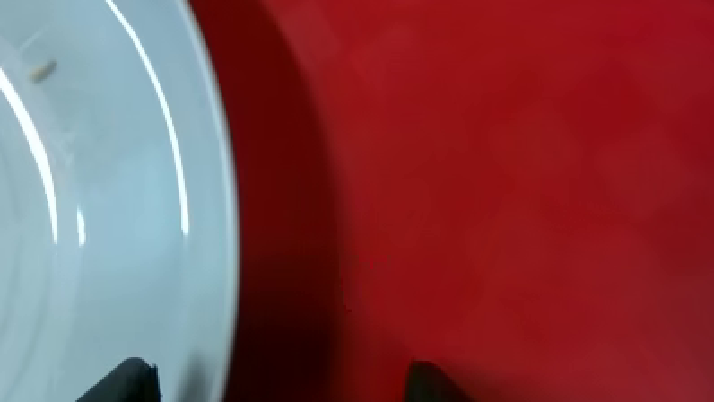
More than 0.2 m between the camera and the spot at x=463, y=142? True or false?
false
